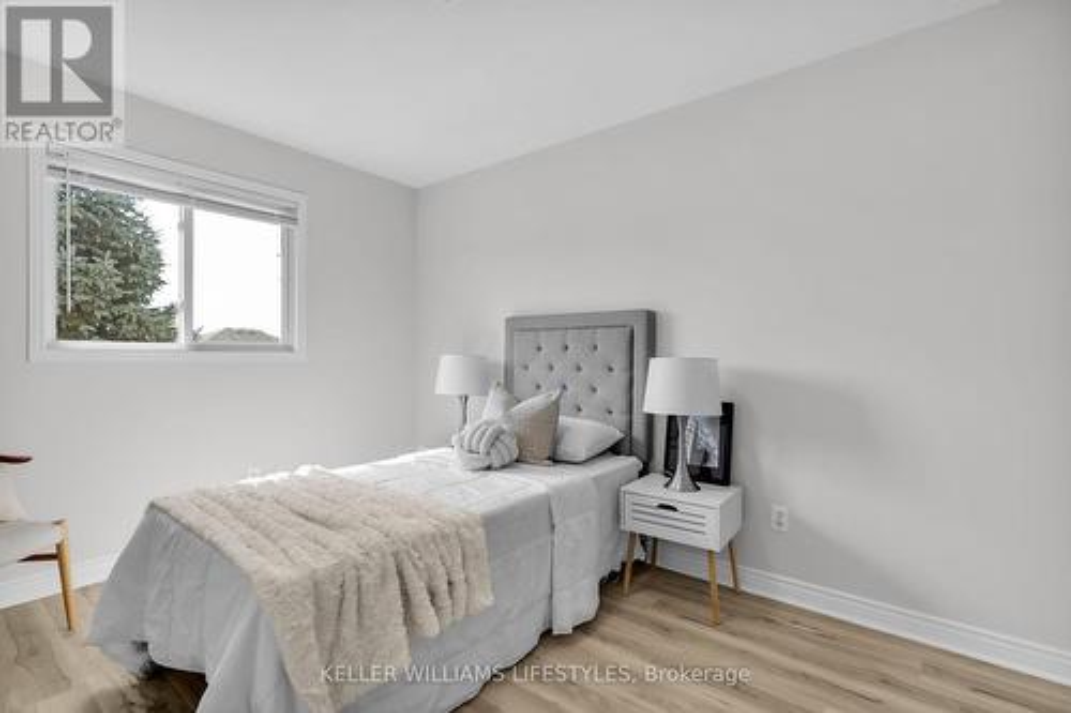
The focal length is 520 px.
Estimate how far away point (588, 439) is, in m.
2.828
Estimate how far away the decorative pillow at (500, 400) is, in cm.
323.8
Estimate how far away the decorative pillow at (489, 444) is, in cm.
261.9
